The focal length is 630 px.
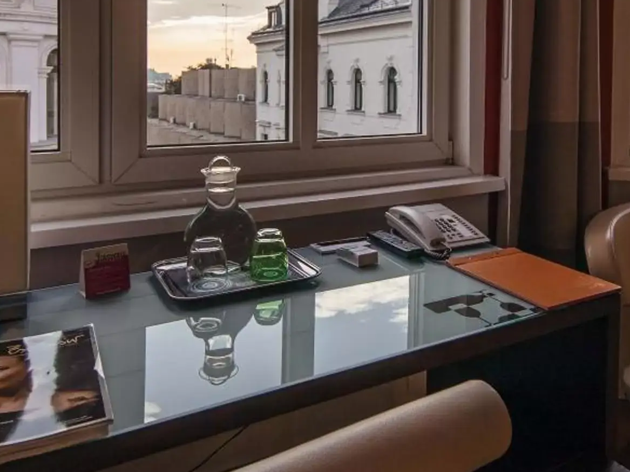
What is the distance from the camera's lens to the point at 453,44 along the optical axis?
6.32 ft

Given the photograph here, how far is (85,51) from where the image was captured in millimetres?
1426

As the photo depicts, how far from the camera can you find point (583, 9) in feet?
5.89

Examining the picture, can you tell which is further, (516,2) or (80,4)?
(516,2)

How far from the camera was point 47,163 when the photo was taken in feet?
4.74

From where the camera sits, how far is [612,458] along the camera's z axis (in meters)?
1.24

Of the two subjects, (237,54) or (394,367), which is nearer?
(394,367)

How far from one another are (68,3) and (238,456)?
1131 millimetres

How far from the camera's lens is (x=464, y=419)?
2.52ft

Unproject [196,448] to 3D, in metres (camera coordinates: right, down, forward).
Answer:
(-0.27, 0.48, 1.57)

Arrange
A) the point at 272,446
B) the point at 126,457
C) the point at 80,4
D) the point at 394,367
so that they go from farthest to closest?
the point at 272,446, the point at 80,4, the point at 394,367, the point at 126,457

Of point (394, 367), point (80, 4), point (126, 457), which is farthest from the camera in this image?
point (80, 4)

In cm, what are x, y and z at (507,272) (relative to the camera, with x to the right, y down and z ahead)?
(41, 7, 132)

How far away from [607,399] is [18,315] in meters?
1.08

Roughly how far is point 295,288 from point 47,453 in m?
0.60

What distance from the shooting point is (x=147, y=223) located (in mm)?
1437

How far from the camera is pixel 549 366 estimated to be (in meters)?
1.34

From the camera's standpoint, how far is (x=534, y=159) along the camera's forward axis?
1.89m

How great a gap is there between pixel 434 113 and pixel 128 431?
1444 mm

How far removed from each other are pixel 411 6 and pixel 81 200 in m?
1.15

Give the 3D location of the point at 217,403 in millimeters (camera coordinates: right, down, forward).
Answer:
(-117, 202, 830)

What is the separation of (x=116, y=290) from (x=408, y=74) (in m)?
1.17

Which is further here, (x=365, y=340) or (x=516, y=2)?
(x=516, y=2)
